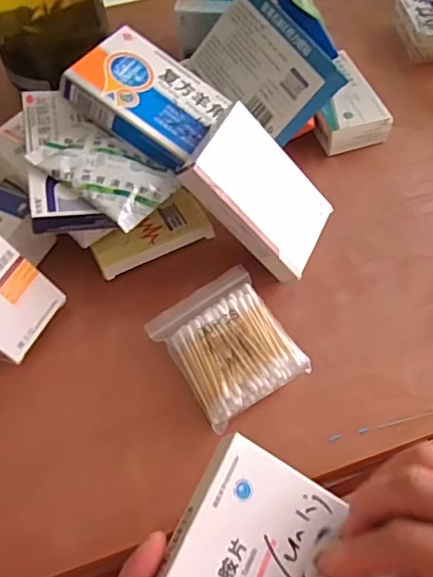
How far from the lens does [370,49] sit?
0.580 m

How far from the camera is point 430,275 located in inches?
16.74

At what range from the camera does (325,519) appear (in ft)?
0.857

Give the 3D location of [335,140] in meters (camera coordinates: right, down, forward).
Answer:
(0.108, -0.134, 0.483)

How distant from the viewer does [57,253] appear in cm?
44.7

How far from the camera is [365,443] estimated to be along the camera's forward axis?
14.27 inches

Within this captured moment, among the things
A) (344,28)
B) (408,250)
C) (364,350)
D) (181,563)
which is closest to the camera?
(181,563)

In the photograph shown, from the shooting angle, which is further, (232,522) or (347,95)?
(347,95)

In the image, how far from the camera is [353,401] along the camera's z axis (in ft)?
1.217

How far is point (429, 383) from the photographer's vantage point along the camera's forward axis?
373 mm

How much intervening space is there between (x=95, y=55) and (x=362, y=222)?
0.840ft

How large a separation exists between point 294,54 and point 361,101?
0.092 metres

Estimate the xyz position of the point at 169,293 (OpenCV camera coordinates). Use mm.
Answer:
(-38, 4, 436)

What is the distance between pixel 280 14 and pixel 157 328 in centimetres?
28.5

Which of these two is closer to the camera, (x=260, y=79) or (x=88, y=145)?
(x=88, y=145)

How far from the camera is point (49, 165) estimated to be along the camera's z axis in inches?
15.53

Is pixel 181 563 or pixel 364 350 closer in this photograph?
pixel 181 563

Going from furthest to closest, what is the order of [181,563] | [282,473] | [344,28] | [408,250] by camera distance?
[344,28], [408,250], [282,473], [181,563]

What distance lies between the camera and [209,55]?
0.492 m

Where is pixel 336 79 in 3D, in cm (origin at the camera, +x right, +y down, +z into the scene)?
(9.6, -16.8, 42.4)

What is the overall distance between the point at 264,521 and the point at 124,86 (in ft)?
1.057

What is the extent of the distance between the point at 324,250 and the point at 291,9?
214 mm

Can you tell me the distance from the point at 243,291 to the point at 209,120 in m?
0.141
